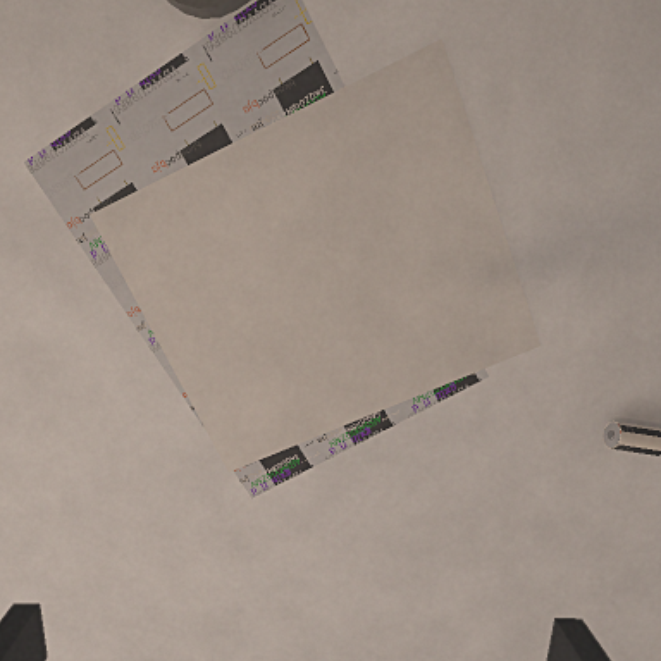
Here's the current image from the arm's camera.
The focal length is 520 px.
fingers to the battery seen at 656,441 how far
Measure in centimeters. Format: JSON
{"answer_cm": 38}

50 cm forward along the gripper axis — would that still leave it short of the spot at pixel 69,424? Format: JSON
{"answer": false}

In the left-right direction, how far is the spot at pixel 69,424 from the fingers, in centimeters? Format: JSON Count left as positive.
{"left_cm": 18}

